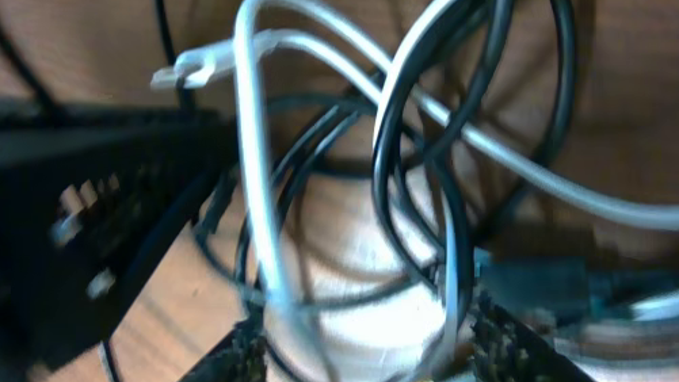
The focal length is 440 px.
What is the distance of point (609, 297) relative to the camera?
113 millimetres

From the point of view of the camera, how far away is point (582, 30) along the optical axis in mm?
114

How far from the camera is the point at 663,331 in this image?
0.112m

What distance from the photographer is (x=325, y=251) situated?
6.41 inches

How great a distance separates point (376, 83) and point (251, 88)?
0.043m

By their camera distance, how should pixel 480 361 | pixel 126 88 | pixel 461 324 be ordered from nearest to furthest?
1. pixel 480 361
2. pixel 461 324
3. pixel 126 88

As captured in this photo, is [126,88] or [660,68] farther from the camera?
[126,88]

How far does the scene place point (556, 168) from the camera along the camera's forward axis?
0.121m

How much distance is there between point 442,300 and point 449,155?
1.75 inches

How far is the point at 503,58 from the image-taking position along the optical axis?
125 mm

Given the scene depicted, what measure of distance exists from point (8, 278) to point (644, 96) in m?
0.158

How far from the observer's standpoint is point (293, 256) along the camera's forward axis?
0.561 ft

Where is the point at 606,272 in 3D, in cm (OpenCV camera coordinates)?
(7.3, 2.2, 11.7)

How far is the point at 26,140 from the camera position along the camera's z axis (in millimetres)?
109

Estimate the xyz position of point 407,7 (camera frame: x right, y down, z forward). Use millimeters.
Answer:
(21, -58, 138)

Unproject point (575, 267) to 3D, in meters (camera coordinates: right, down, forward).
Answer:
(0.064, 0.021, 0.117)

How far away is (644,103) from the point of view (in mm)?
109

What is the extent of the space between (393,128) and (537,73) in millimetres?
45

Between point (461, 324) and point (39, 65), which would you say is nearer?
point (461, 324)

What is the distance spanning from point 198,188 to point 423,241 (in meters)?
0.076

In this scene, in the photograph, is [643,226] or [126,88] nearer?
[643,226]

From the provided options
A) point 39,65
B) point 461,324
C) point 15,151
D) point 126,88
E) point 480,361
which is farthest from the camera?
point 39,65

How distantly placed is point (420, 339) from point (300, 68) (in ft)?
0.342
